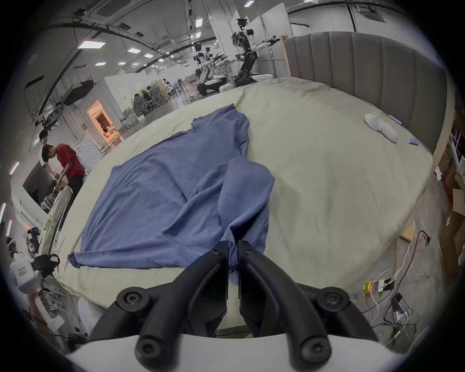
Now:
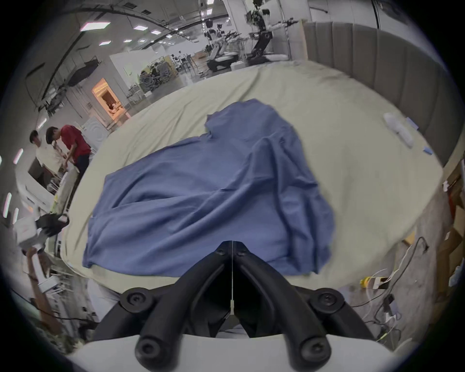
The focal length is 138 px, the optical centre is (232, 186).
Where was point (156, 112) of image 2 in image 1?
[148, 134]
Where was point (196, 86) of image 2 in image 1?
[186, 108]
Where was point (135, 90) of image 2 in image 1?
[129, 114]
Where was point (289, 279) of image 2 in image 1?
hidden
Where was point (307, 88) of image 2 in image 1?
[289, 102]
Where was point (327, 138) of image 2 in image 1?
[308, 146]
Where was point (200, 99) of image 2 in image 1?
[189, 120]
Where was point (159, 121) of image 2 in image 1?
[151, 142]
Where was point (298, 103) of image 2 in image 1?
[280, 117]
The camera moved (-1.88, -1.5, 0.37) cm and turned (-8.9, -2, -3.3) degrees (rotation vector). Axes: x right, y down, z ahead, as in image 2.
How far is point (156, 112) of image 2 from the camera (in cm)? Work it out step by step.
In image 1: (148, 134)
Lens distortion: too large to triangulate
Estimated depth ≈ 61.0 cm
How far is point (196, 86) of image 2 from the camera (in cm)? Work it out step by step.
In image 1: (186, 108)
Lens distortion: too large to triangulate
Estimated depth ≈ 69.2 cm
